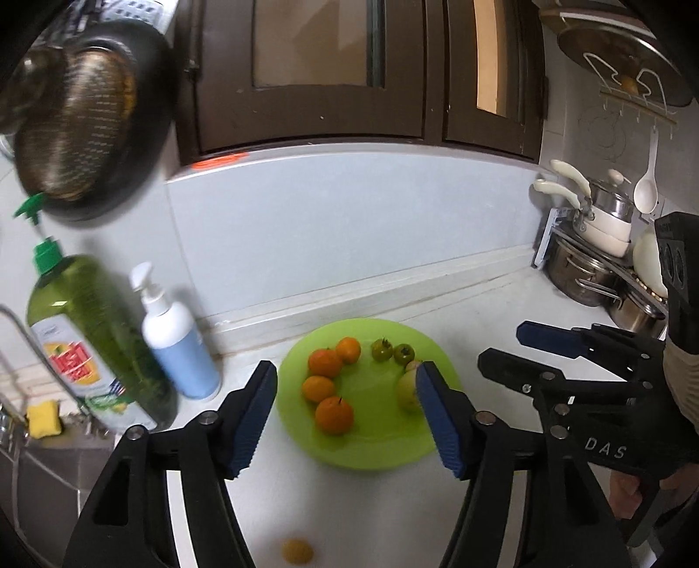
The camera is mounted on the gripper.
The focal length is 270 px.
Q: Range to the spot at [401, 204]? (Unit: m) Number only.
A: 0.351
Q: Is the spot at [545, 291] more remote from the camera than the spot at [329, 516]? Yes or no?
A: Yes
Q: When you look at this photo, can you tell me which of the two, the spot at [143, 431] or the spot at [364, 260], is positioned farther away from the camera that took it?
A: spot at [364, 260]
Q: Not the pixel distance, the real one: how far is the spot at [143, 431] from the spot at [364, 260]? (Unit: m) Number only.
A: 0.348
Q: What's the depth to the spot at [383, 188]? (Unit: m) Number only.
A: 0.327
Q: how far the spot at [329, 516] from the spot at [383, 188]
(Unit: m) Number only.
A: 0.379
